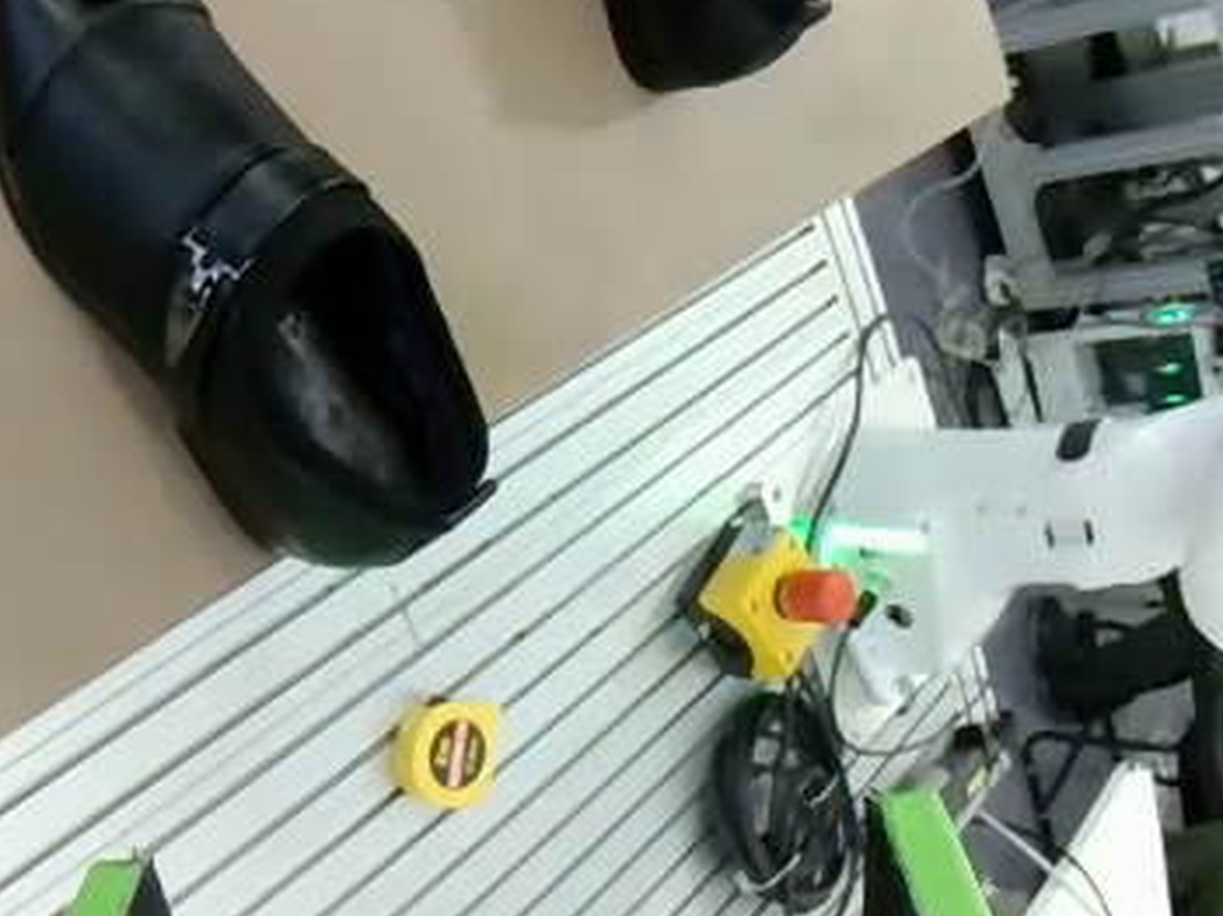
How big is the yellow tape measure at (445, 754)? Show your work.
True span ≈ 6.0 cm
Endpoints: (445, 700), (445, 809)
Span in pixels = 809 - 700 = 109 px
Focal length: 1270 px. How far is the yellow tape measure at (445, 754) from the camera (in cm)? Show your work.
Distance from the camera = focal length * true span / span in pixels = 1270 * 6.0 / 109 = 69.9 cm
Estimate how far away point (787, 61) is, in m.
0.708
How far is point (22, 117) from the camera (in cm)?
39.1
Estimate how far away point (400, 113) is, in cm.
52.2
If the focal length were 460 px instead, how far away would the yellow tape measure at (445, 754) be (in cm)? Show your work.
Distance from the camera = focal length * true span / span in pixels = 460 * 6.0 / 109 = 25.3 cm
